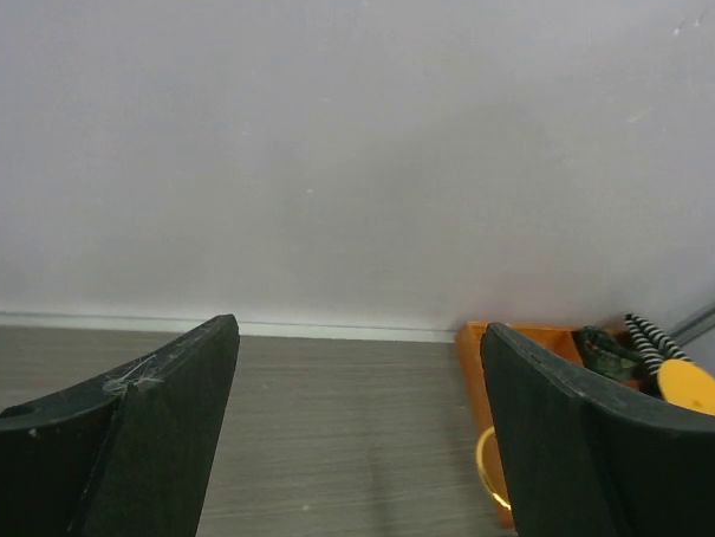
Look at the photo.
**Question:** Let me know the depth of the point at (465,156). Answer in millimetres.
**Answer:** 444 millimeters

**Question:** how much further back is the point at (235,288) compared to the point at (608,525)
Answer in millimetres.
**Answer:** 491 millimeters

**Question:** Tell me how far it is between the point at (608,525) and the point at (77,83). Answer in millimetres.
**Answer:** 411 millimeters

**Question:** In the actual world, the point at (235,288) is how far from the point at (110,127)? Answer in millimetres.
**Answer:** 238 millimeters

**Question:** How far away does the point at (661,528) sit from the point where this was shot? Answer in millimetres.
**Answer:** 63 millimeters

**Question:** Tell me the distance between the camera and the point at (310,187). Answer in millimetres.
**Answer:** 452 millimeters

